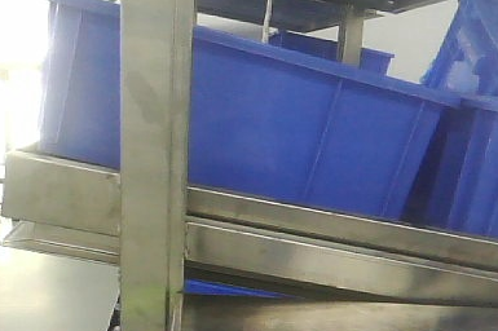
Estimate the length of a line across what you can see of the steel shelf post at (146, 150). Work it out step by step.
Actual span ≈ 6.1 cm
Endpoints: (122, 150), (187, 150)
Apparent span = 187 − 122 = 65 px
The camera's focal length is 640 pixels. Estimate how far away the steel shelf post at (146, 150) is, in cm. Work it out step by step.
Distance = focal length × actual span / apparent span = 640 × 6.1 / 65 = 60.1 cm
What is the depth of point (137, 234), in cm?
61.3
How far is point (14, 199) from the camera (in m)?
0.660
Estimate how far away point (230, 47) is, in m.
0.679
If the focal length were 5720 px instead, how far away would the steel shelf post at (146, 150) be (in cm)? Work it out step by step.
Distance = focal length × actual span / apparent span = 5720 × 6.1 / 65 = 536.8 cm
